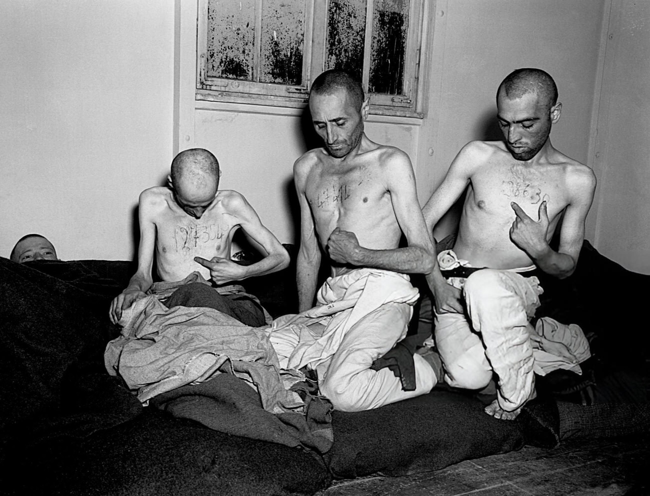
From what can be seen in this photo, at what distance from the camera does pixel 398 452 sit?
242 cm

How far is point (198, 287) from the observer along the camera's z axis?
9.69 feet

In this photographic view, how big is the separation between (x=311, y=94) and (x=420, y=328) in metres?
1.26

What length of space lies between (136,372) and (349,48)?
9.12 feet

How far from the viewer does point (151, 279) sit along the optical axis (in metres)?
3.33

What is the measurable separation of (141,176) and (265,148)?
2.66ft

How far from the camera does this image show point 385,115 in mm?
4586

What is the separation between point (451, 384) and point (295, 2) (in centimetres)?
267

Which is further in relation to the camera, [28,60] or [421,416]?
[28,60]

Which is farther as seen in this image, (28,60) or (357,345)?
(28,60)

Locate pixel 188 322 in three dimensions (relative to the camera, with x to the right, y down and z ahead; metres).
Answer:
(-0.57, 0.31, 2.74)

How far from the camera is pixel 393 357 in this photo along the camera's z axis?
2.78 metres

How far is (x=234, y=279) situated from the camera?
3.23m

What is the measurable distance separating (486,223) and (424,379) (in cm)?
82

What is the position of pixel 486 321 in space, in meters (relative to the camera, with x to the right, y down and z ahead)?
(0.66, 0.30, 2.71)

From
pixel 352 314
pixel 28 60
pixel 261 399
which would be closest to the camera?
pixel 261 399

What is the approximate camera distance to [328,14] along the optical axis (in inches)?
171

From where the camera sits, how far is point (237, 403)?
2.33m

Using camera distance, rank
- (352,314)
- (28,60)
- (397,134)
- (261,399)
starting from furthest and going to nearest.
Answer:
(397,134) > (28,60) > (352,314) > (261,399)

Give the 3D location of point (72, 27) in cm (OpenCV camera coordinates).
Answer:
(-146, -128, 383)

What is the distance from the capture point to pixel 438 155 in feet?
15.6

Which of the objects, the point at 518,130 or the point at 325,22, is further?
the point at 325,22

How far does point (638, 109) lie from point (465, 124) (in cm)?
130
